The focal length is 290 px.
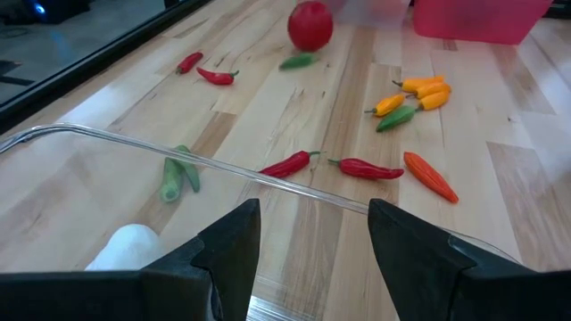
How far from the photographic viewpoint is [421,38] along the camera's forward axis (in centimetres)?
48.8

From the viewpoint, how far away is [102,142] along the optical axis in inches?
11.57

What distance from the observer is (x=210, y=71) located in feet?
1.244

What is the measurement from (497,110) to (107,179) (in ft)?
1.400

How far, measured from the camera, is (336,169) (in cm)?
27.0

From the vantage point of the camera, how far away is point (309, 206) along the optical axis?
0.239 metres

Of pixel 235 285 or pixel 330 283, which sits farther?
pixel 330 283

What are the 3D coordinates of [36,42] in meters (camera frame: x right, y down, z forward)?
(-2.044, -0.983, 2.319)

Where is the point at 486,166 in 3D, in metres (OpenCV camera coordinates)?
(0.189, 0.003, 0.274)

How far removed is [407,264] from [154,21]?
555 mm

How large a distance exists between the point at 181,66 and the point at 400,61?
0.314 metres

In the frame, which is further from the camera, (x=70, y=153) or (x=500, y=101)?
(x=500, y=101)

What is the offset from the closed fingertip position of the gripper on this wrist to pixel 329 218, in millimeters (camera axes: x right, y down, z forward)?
(23, 24, 122)

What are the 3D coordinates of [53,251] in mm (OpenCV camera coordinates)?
(-172, 64, 209)

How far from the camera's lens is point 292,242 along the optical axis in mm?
216

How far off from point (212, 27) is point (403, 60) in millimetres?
333

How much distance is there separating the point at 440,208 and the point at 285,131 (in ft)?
0.533

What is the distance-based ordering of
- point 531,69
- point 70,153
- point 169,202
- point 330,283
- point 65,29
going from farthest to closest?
1. point 65,29
2. point 531,69
3. point 70,153
4. point 169,202
5. point 330,283

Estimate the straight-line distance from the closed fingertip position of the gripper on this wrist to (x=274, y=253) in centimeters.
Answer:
11.2

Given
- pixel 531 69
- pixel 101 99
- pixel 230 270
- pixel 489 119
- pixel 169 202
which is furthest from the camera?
pixel 531 69

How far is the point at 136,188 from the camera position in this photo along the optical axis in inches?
9.88

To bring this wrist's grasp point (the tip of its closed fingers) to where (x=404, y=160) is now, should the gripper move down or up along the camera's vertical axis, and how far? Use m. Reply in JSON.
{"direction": "up", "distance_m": 0.022}

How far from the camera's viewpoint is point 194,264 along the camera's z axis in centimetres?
6.1

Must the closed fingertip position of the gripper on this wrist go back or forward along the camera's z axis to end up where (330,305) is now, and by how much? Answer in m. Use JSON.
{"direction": "forward", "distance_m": 0.074}

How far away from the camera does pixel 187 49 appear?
44.9cm

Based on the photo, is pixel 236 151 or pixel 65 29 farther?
pixel 65 29

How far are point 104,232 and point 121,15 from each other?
3306 millimetres
